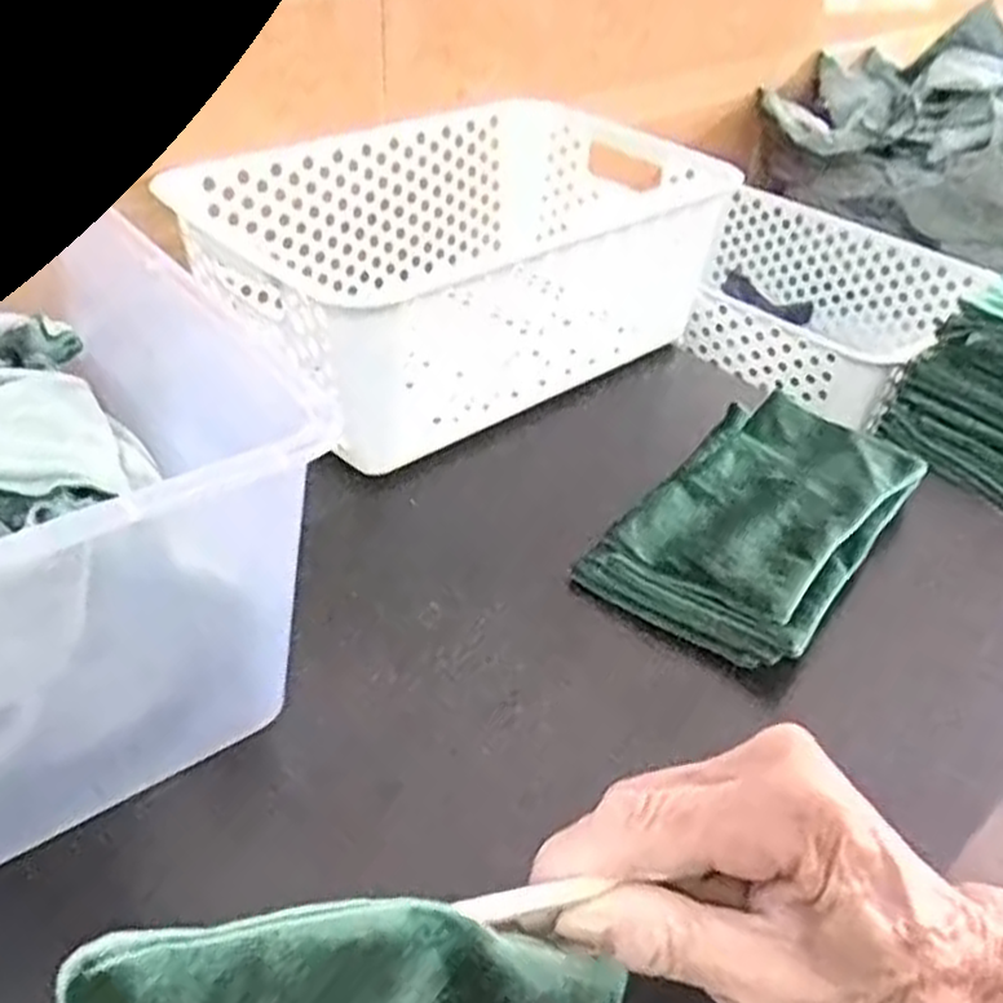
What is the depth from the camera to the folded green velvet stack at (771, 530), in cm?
46.2
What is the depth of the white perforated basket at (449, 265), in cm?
58.0
